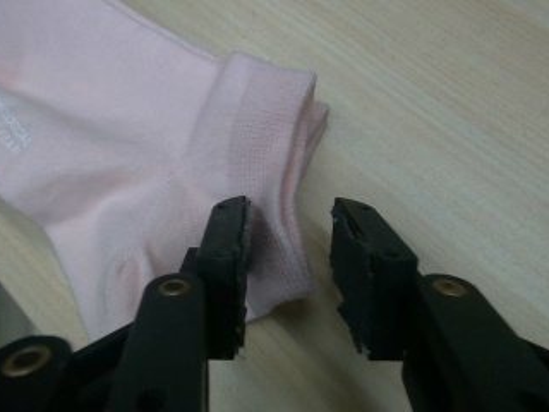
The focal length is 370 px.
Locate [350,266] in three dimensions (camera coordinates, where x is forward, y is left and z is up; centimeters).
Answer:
(8.1, -1.6, -1.3)

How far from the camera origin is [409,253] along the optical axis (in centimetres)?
7.3

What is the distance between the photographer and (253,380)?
0.109 metres

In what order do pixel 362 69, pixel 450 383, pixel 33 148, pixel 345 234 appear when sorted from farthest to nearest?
pixel 362 69, pixel 33 148, pixel 345 234, pixel 450 383

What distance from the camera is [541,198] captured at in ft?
0.382

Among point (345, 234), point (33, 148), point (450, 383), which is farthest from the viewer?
point (33, 148)

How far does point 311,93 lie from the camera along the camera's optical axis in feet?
0.350

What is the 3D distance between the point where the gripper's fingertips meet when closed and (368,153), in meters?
0.037

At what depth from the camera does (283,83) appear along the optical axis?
0.114m

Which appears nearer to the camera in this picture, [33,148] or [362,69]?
[33,148]

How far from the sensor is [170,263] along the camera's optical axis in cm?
9.9

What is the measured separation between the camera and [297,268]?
95mm

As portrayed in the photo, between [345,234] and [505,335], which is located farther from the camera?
[345,234]

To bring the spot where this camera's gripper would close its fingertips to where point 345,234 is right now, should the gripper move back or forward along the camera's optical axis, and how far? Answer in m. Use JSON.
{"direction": "back", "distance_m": 0.029}

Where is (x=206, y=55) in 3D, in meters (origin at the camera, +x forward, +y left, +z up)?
(0.135, 0.025, 0.055)

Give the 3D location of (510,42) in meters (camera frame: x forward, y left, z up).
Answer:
(0.130, -0.081, 0.056)

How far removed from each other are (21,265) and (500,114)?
0.167 metres

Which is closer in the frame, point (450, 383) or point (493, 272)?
point (450, 383)

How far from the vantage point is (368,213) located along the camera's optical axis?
88mm

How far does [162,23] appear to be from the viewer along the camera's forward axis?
144mm

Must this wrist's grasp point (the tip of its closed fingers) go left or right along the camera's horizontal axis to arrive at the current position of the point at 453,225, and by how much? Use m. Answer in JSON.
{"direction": "right", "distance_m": 0.051}

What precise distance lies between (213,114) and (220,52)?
1.39 inches

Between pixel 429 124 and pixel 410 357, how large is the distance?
3.24 inches

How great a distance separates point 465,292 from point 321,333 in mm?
53

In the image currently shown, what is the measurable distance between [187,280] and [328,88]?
0.294ft

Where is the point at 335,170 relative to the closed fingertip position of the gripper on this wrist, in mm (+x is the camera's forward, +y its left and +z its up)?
(10, -16, 18)

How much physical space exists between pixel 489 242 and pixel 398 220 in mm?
27
